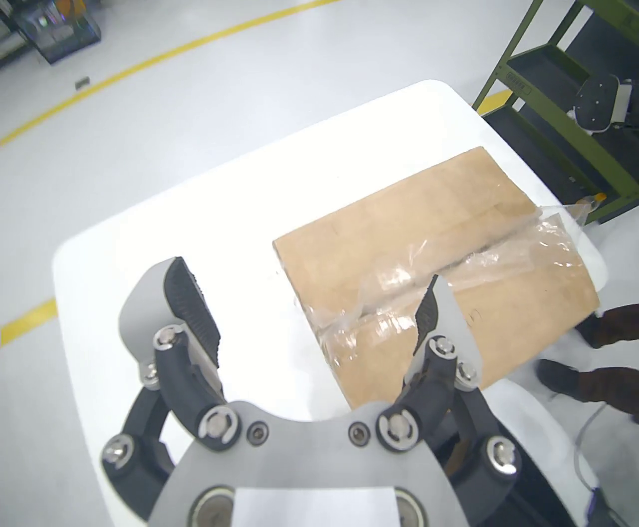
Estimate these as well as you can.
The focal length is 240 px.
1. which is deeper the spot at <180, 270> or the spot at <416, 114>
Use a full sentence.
For the spot at <180, 270> versus the spot at <416, 114>, the deeper object is the spot at <416, 114>.
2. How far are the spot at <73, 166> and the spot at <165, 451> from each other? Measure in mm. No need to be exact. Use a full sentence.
The Euclidean distance from the spot at <73, 166> to the spot at <165, 451> measures 1959 mm.
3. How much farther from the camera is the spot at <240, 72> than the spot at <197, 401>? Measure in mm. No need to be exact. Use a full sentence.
Subtracting the depth of the spot at <197, 401> from that of the spot at <240, 72> gives 1422 mm.
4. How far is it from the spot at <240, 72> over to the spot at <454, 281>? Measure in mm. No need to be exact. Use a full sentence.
A string stretched from the spot at <240, 72> to the spot at <454, 281> would measure 1873 mm.
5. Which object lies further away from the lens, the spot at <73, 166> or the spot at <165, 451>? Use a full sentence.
Of the spot at <73, 166> and the spot at <165, 451>, the one sitting further away is the spot at <73, 166>.
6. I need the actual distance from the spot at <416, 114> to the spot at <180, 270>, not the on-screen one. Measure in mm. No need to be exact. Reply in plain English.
Straight-line distance, the spot at <416, 114> to the spot at <180, 270>: 639 mm.
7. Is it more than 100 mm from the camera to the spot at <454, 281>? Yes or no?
Yes
